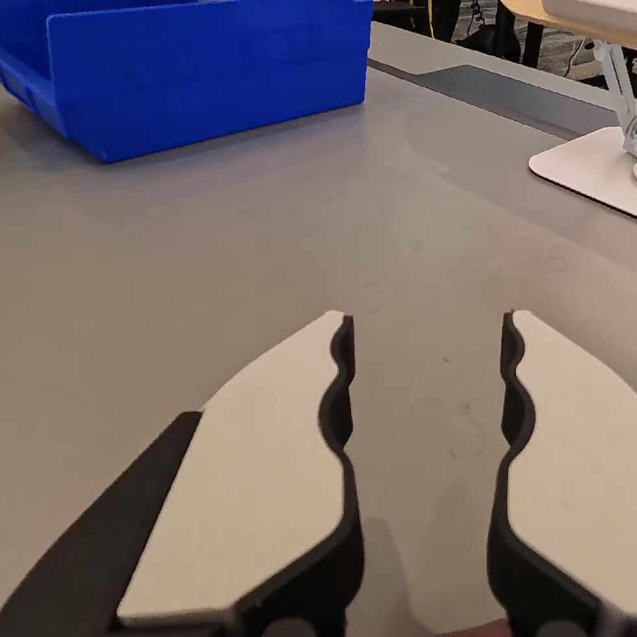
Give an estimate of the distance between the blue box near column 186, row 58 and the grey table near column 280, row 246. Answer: 19.0 centimeters.
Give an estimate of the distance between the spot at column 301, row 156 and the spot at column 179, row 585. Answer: 43.1 centimeters.
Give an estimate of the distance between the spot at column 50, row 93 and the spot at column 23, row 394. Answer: 26.4 centimeters.
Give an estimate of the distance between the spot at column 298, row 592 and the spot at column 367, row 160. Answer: 42.7 centimeters.
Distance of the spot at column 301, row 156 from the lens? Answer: 46.4 centimeters.
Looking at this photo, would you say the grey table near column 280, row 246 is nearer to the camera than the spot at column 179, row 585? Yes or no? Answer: No.
